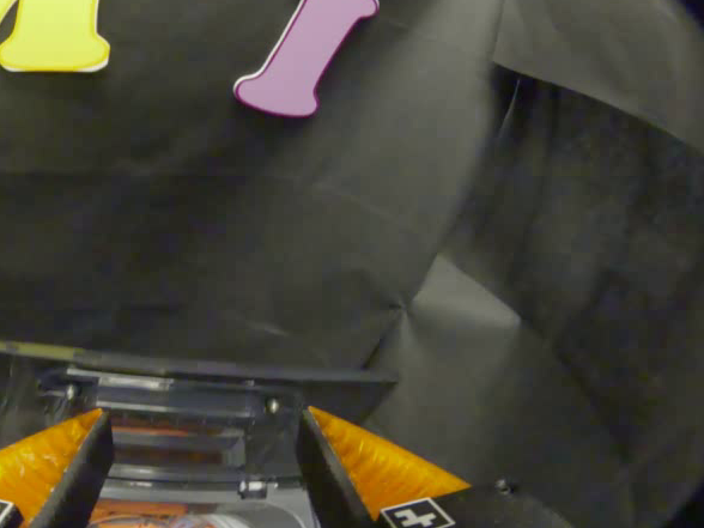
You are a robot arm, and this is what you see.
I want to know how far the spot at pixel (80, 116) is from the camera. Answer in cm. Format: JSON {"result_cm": 37.0}
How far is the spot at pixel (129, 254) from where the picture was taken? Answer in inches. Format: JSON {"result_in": 22.2}
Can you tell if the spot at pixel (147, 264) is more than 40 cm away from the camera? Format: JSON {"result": true}
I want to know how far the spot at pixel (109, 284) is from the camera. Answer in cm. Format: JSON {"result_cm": 58.4}
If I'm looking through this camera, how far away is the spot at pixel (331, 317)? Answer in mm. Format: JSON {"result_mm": 765}
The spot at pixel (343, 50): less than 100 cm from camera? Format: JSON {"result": true}
